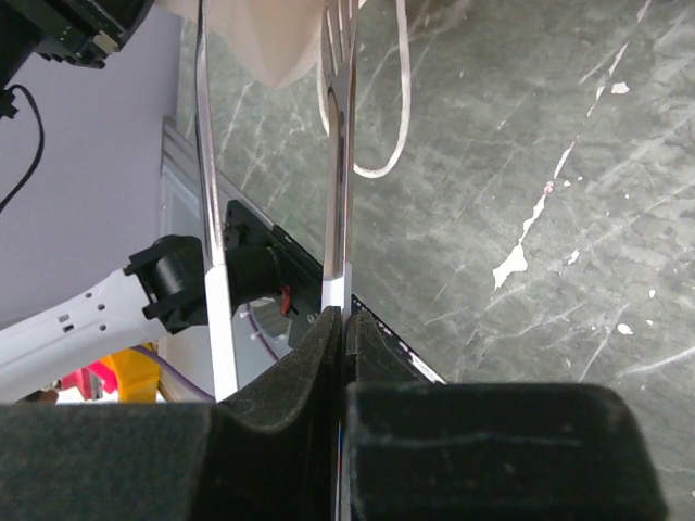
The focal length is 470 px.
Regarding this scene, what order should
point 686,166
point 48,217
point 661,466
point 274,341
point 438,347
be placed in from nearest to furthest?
point 686,166, point 661,466, point 438,347, point 274,341, point 48,217

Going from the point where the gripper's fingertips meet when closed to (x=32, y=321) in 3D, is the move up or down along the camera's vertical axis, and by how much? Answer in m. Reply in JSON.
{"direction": "down", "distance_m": 0.035}

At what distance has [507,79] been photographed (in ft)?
0.98

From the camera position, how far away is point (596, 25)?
25.5 centimetres

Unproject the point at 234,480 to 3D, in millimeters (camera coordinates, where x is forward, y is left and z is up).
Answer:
(41, 10, -19)

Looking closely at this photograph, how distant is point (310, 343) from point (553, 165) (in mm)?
242

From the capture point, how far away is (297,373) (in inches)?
3.59

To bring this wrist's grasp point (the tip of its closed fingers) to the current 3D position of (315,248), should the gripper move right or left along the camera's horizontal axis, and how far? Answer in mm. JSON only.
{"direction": "left", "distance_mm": 33}

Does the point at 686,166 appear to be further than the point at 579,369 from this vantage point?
No

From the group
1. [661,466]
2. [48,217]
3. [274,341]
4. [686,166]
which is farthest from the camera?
[48,217]

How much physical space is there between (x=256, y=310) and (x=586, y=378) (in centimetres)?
40.3

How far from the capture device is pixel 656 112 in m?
0.24

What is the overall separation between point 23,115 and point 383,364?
627mm

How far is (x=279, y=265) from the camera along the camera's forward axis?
527mm

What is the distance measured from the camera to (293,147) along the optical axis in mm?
480

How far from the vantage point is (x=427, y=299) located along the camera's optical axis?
39.5 cm

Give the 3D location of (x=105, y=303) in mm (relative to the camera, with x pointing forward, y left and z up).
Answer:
(421, 212, -38)

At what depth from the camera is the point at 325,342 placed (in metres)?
0.11

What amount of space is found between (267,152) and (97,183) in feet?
0.99

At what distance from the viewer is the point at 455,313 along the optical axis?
37.6 centimetres

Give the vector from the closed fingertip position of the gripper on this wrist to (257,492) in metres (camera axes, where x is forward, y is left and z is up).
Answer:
(-0.100, 0.010, -0.006)

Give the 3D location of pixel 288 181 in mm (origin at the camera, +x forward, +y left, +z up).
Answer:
(500, 62, 83)

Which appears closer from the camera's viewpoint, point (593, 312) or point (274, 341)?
point (593, 312)

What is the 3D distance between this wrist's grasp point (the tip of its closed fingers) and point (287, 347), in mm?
437

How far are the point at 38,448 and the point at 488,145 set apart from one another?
326 millimetres

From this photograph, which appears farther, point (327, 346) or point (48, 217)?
point (48, 217)

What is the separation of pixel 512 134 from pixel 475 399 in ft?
1.00
